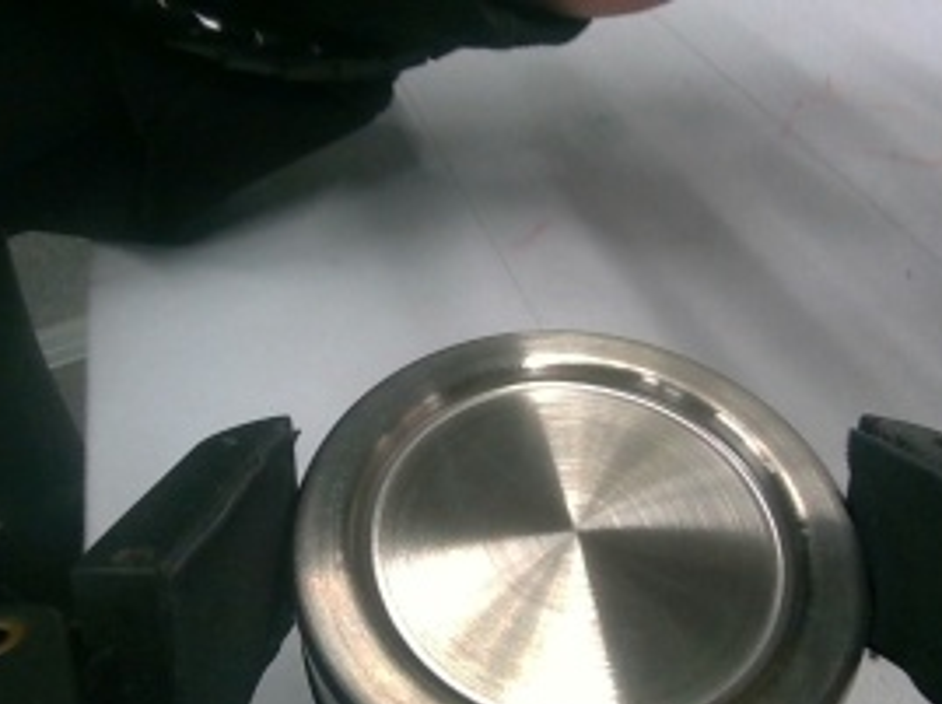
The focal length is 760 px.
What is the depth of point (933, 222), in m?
0.19
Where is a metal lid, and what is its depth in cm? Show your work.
Position in the image: (583, 586)
Endpoints: (299, 584), (859, 584)
Size in the image = 859 - 299 = 560 px
True size ≈ 6.0 cm
Depth = focal length * true size / size in the image = 760 * 6.0 / 560 = 8.1 cm
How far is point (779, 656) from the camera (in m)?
0.08
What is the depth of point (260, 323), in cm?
19.1
